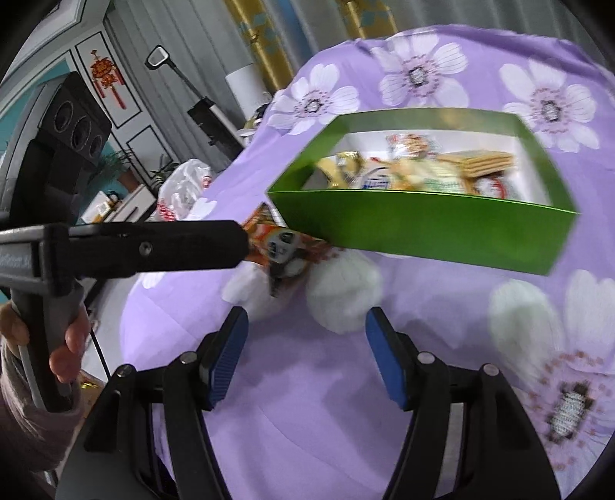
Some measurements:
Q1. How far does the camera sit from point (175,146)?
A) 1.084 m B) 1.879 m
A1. B) 1.879 m

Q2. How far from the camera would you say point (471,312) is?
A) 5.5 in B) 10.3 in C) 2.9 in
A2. A) 5.5 in

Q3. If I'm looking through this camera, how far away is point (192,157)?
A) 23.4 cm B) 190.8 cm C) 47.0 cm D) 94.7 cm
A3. B) 190.8 cm

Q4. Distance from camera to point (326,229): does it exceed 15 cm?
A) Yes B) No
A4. A) Yes

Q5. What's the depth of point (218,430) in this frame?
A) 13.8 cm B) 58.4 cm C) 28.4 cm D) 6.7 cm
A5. A) 13.8 cm

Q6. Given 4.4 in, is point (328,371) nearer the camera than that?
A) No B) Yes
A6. A) No

